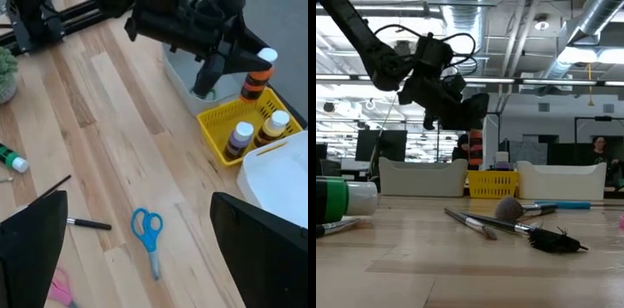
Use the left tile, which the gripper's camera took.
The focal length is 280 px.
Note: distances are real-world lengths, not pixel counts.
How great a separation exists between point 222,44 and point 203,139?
219 mm

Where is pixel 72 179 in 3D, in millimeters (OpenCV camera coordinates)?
(-166, 51, 547)

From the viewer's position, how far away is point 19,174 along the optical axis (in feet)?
1.81

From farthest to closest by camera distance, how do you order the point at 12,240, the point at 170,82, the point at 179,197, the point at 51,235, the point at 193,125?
the point at 170,82 → the point at 193,125 → the point at 179,197 → the point at 51,235 → the point at 12,240

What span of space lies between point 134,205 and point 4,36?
58.0 cm

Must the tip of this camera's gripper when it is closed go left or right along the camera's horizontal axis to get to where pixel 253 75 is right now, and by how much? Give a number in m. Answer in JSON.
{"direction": "right", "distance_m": 0.155}

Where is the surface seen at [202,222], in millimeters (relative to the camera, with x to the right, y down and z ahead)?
(84, 122, 515)

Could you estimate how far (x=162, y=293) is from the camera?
46.5 centimetres

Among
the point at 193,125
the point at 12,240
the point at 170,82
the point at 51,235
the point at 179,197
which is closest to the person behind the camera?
the point at 12,240

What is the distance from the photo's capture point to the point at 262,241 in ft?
0.26

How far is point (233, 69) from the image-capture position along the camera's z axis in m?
0.43

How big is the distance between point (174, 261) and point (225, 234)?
417 millimetres

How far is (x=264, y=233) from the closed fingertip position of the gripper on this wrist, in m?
0.05

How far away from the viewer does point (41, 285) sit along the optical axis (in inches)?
3.03

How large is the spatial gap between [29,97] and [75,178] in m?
0.25

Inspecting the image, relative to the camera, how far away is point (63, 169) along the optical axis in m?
0.56

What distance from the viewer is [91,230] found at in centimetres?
50.6

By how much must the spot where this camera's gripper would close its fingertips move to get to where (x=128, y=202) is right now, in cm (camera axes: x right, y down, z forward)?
(-4.4, 7.3, 42.0)

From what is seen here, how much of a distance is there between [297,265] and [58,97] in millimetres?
639

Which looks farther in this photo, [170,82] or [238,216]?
[170,82]

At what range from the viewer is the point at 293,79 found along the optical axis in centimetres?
172.3

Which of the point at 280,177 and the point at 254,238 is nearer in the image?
the point at 254,238

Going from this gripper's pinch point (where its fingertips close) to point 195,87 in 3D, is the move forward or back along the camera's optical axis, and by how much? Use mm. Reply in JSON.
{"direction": "forward", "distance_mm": 295}

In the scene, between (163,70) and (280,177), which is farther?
(163,70)

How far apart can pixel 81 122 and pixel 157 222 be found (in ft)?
0.89

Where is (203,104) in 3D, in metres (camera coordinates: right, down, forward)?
(0.090, -0.093, 0.544)

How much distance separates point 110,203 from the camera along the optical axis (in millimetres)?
527
